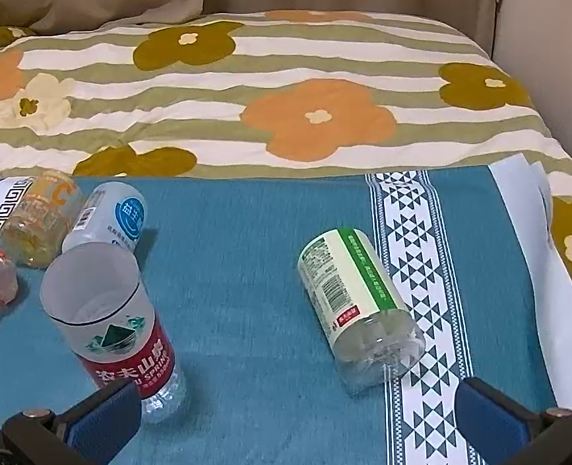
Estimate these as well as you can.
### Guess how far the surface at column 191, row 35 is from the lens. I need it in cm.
roughly 115.5 cm

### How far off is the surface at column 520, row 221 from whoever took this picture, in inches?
roughly 17.3 in

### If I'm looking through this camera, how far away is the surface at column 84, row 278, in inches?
roughly 10.2 in

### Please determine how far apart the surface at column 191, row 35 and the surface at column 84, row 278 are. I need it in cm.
roughly 104.3 cm

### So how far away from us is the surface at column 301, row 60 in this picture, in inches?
roughly 41.6 in

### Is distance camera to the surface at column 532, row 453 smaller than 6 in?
yes

